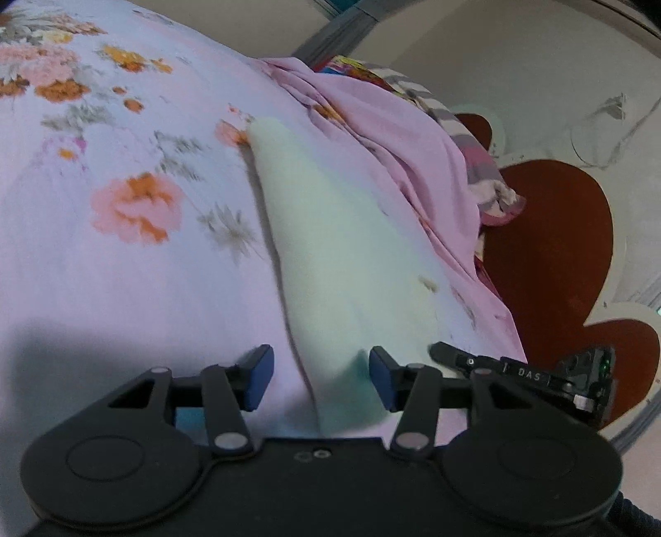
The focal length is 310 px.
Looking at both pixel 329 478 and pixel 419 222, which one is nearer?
pixel 329 478

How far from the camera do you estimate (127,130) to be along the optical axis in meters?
0.173

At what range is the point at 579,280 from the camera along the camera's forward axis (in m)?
0.724

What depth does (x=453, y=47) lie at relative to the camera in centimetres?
124.5

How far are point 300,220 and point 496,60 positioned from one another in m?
1.625

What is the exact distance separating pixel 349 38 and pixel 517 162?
1.068m

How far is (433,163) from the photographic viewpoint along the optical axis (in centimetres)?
62.4

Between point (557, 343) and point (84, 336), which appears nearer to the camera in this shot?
point (84, 336)

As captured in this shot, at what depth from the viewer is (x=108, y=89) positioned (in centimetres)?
18.0

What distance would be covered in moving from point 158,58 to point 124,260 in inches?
14.20

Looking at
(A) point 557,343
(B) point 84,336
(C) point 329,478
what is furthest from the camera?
(A) point 557,343

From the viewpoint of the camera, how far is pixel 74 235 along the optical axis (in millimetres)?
104

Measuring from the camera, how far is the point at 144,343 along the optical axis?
10.8cm

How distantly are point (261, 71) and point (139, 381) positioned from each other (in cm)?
85.7

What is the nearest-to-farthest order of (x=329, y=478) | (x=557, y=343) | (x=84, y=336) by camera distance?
1. (x=329, y=478)
2. (x=84, y=336)
3. (x=557, y=343)

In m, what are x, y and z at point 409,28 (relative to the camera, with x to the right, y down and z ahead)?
(0.522, -1.522, 1.336)

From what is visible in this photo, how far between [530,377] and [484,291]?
605 millimetres

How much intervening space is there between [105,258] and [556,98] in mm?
1527

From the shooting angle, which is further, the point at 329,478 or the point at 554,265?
the point at 554,265

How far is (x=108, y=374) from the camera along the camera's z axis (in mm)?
92

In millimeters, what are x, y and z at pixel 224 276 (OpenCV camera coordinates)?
(-54, -2, 164)

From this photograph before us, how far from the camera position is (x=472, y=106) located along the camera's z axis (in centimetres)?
109.0

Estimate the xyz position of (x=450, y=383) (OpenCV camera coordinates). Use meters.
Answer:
(0.043, 0.035, 0.093)
